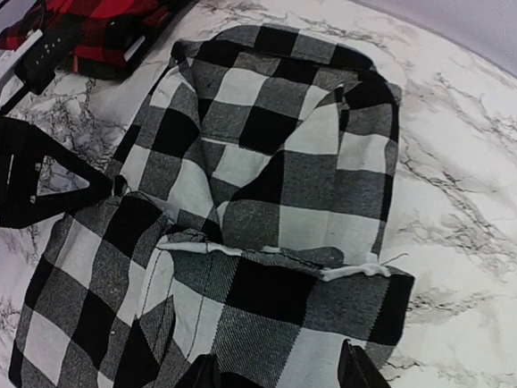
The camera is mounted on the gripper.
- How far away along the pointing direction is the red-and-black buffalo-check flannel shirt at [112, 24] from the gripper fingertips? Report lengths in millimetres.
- 227 mm.
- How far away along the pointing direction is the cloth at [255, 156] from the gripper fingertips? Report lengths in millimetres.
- 175 mm.
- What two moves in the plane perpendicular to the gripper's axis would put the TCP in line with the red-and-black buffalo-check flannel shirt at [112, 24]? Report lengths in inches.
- Left 5.9 in, up 5.8 in.
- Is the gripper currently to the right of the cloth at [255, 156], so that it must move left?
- Yes.
